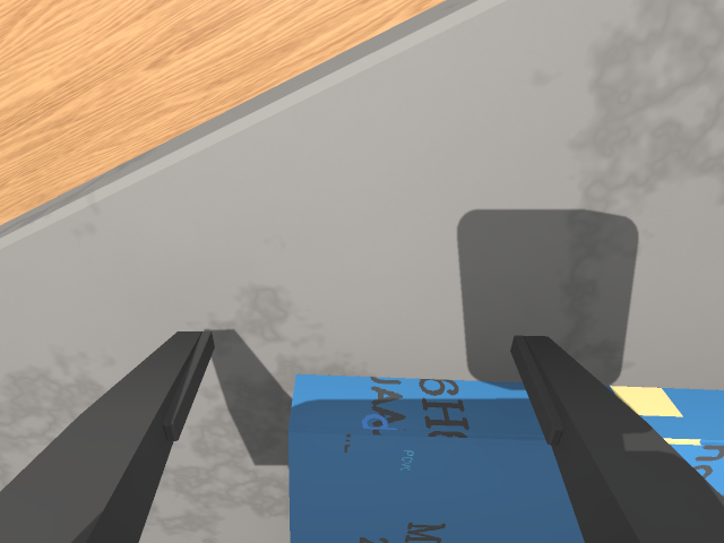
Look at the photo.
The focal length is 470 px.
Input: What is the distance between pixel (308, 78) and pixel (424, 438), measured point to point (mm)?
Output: 93mm
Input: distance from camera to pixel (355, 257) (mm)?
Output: 117mm
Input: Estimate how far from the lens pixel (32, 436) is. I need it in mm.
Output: 149mm
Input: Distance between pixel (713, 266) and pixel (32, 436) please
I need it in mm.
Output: 204mm
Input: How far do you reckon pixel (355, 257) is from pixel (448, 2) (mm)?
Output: 62mm
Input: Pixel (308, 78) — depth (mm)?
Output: 106mm
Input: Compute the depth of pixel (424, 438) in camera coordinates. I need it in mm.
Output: 123mm
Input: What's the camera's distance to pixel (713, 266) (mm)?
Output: 121mm
